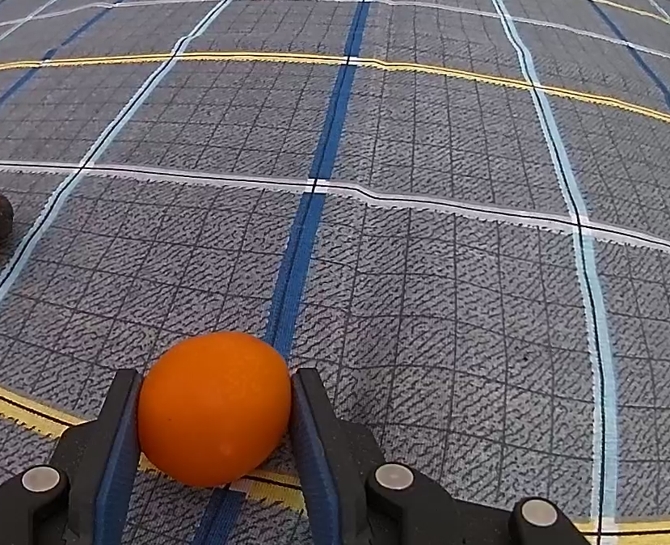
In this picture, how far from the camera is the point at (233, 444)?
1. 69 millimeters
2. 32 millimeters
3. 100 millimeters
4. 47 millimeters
3. 100 millimeters
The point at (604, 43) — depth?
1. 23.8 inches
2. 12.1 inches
2. 12.1 inches
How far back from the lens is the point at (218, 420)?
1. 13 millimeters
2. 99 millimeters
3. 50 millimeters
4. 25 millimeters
2. 99 millimeters
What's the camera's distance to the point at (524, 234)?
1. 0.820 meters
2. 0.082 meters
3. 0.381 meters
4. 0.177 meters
4. 0.177 meters
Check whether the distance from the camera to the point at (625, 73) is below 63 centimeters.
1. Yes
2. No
1. Yes
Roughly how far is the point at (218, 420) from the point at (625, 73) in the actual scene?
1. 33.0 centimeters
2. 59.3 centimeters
1. 33.0 centimeters
